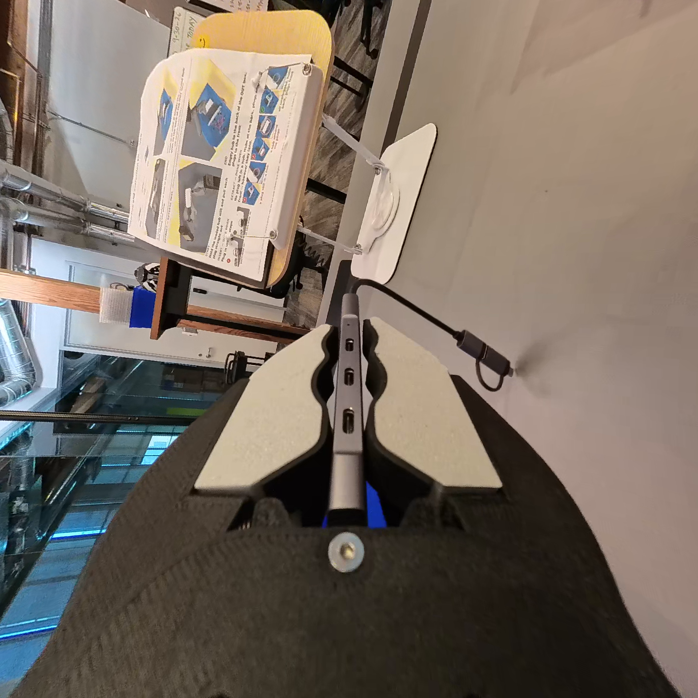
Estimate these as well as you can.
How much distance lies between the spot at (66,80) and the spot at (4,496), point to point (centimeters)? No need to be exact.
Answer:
474 centimeters
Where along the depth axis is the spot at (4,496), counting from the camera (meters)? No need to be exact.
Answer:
3.38 meters
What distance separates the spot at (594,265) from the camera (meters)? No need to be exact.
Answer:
0.20 meters
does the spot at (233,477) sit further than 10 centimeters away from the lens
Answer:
Nope
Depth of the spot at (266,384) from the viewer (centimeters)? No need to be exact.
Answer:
9 centimeters
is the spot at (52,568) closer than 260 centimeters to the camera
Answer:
Nope
